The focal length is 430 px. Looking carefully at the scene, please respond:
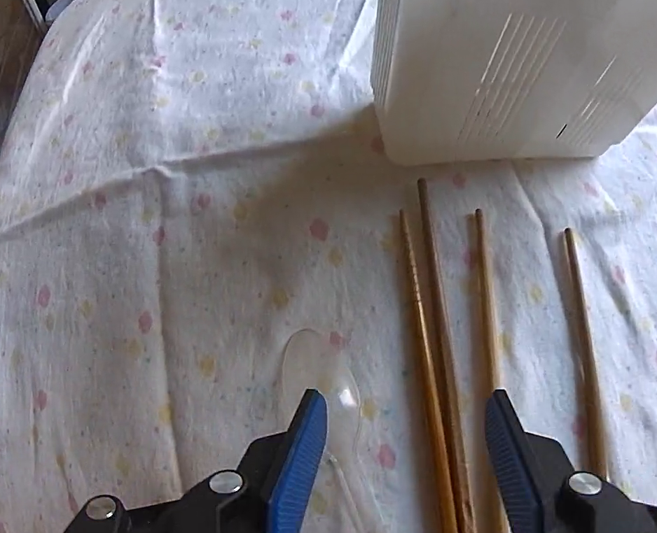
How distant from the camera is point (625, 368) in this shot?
0.525ft

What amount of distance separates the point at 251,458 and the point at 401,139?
14.1 centimetres

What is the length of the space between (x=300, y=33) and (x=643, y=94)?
7.69 inches

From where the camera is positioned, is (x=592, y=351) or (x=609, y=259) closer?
(x=592, y=351)

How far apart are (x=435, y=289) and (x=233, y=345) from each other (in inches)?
3.37

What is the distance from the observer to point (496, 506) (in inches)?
5.58

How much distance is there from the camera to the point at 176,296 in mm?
177

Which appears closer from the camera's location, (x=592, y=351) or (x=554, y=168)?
(x=592, y=351)

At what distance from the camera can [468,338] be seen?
0.551 feet

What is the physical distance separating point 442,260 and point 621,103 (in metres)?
0.114

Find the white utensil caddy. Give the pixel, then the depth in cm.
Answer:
[548,34], 11.9 cm

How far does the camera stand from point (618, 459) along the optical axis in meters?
0.144

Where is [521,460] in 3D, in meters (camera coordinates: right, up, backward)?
(0.039, -0.040, -0.076)

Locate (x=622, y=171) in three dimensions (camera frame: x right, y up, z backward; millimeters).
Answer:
(164, 59, -200)

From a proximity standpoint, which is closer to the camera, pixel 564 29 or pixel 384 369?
pixel 564 29

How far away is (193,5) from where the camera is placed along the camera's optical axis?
0.851 ft

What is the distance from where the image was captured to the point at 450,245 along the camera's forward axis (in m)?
0.183

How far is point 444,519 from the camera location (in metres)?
0.139
